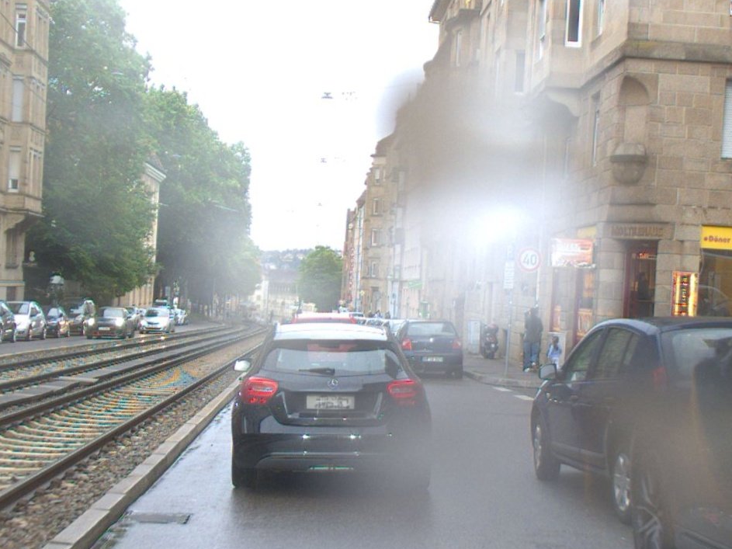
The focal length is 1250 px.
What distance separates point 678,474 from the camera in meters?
6.96

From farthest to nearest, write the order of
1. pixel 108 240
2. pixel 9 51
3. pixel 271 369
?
pixel 108 240, pixel 9 51, pixel 271 369

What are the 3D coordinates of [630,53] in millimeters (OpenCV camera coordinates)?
(6065, -4818, 28952)

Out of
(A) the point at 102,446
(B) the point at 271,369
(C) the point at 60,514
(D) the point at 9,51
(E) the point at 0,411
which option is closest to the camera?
(C) the point at 60,514

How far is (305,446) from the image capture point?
10.3m

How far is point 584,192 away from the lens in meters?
33.2

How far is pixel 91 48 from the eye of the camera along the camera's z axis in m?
71.7

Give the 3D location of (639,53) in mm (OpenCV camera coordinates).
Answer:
(6254, -4822, 28942)

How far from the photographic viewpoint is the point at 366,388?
1042 centimetres

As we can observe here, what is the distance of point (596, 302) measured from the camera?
30.6m

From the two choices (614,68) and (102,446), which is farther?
(614,68)

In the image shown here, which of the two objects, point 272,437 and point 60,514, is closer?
point 60,514

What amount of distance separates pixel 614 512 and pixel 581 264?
2123 centimetres

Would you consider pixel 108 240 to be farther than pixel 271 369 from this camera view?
Yes

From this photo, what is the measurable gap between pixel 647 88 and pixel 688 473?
76.7 feet

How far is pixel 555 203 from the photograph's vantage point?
122 ft

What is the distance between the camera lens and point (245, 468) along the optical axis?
34.0 feet

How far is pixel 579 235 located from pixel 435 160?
39.9 metres

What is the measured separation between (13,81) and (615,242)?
142 ft

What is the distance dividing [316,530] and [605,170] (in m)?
23.0

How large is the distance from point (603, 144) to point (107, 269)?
157 ft

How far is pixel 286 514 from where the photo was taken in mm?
10045

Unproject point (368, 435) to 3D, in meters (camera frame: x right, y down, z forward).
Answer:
(0.02, 1.26, 10.27)
